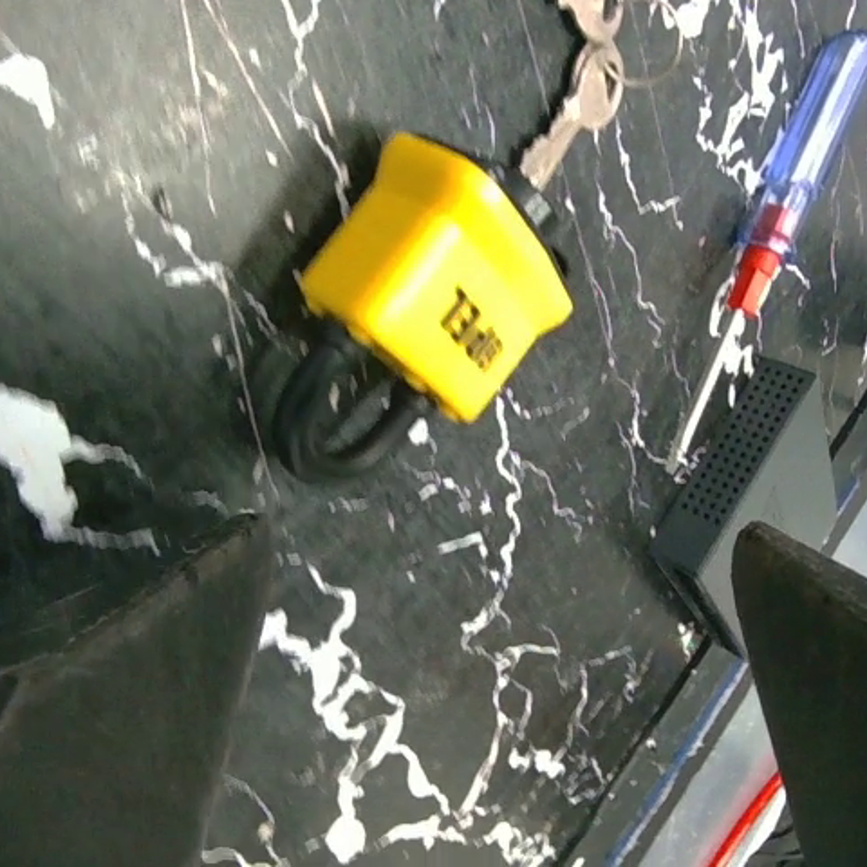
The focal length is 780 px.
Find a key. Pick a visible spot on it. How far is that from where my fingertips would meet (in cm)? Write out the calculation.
Where the fingertips would meet: at (499, 534), depth: about 14.9 cm
Key: at (591, 103), depth: about 18.5 cm
Forward = object depth - fingertip depth = 18.5 - 14.9 = 3.6 cm
Right of the fingertips: about 2.1 cm
Down from the fingertips: about -9.8 cm
Distance = sqrt(forward^2 + right^2 + down^2) = sqrt(3.6^2 + 2.1^2 + (-9.8)^2) = 10.6 cm
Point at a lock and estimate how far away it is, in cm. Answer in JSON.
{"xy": [432, 279], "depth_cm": 13.4}
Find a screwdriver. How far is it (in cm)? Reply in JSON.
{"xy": [804, 152], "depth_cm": 26.5}
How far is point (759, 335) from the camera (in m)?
0.326
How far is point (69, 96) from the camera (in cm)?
10.6
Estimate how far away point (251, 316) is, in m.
0.141
